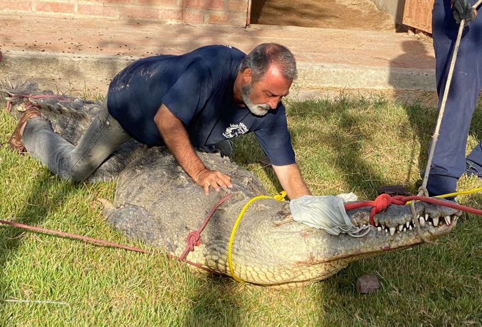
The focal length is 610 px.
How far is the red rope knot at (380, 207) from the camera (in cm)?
291.0
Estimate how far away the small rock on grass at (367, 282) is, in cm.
346.3
